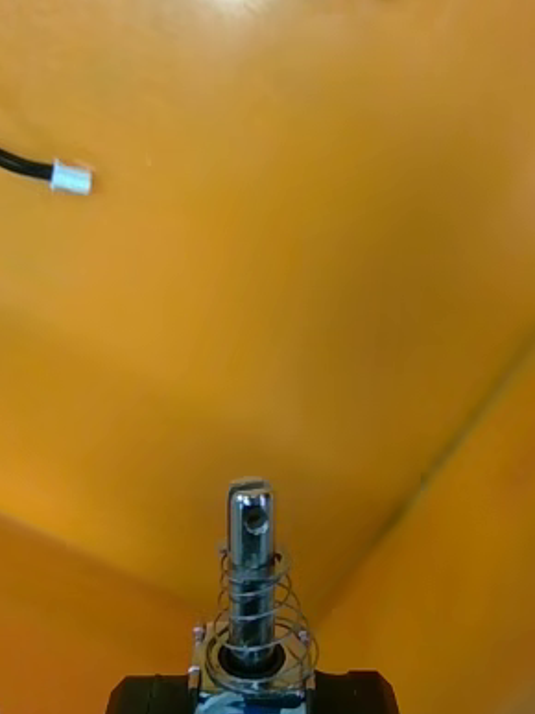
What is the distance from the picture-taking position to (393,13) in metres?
0.146

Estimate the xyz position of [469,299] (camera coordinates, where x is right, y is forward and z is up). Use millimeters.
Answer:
(47, 170, 13)

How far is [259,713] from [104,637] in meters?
0.107

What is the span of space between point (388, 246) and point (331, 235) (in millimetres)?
13

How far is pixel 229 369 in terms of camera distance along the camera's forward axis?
177 mm

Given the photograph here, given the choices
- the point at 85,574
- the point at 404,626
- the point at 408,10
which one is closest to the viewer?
the point at 408,10

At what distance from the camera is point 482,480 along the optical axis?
0.170 meters

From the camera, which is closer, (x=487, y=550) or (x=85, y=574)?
(x=487, y=550)

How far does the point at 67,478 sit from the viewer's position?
0.189m

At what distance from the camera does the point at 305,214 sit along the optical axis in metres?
0.162

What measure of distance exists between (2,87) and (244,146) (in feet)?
0.172

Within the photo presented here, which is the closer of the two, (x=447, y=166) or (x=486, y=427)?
(x=447, y=166)

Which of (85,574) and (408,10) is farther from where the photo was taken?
(85,574)

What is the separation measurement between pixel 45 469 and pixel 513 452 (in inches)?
4.58

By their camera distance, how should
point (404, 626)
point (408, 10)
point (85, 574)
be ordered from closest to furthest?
point (408, 10), point (404, 626), point (85, 574)

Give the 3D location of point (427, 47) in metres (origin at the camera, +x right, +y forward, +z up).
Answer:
(0.033, 0.149, 0.064)

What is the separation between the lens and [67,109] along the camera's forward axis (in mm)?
153

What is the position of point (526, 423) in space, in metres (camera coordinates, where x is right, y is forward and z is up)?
(0.059, 0.165, -0.015)

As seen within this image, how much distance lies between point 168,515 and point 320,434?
0.154ft

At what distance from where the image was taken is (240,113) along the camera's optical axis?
154 millimetres

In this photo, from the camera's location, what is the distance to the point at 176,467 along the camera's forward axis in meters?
0.188

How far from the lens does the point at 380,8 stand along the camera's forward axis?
14.6 cm

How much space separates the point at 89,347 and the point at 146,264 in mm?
26
